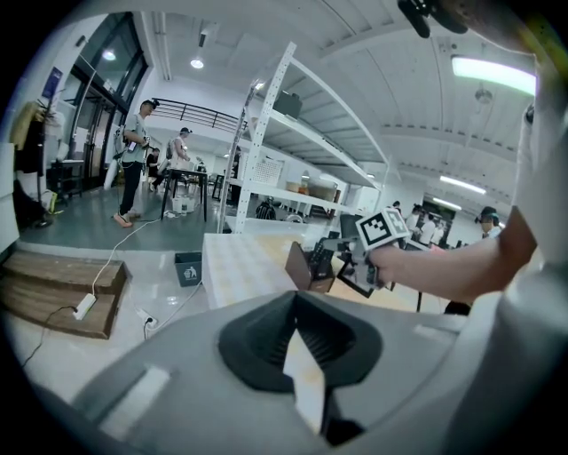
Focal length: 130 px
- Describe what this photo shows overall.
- A wide-angle view of a large, busy indoor workspace with people standing around and a tall metal shelving unit near the middle. A bare arm reaches in from the right, near a device with a black-and-white square marker. Dark gripper parts and a pale grey surface fill the foreground.
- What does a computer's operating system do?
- It manages the computer's hardware and lets other programs run on it.
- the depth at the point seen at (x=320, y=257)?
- 39.4 centimeters
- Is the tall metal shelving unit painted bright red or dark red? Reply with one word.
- White
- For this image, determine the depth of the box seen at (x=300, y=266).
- 40.6 centimeters
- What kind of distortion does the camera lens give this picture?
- Strong fisheye curving with dark corners
